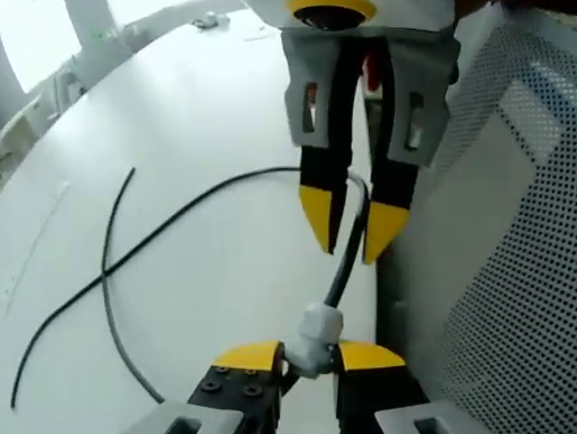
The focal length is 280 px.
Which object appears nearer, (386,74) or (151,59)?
(386,74)

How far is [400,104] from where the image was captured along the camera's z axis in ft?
0.35

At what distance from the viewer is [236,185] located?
1.130 feet

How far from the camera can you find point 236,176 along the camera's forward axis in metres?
0.35

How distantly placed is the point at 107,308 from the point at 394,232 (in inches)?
12.27

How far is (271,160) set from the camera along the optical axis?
0.36m

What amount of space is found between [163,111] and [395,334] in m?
0.60

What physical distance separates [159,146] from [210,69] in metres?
0.36

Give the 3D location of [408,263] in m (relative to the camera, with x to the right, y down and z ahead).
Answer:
(0.109, 0.043, 0.232)

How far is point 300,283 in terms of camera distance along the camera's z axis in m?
0.25

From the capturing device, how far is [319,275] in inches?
9.90

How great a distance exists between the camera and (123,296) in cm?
26.8

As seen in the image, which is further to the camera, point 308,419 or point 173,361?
point 173,361

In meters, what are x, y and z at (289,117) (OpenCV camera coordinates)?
(0.000, -0.051, 0.137)

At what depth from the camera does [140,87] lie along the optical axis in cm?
71.4

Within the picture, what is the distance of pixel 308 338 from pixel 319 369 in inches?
0.57

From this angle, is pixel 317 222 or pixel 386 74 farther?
pixel 317 222

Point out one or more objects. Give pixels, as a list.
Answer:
- white cable gland (315,330)
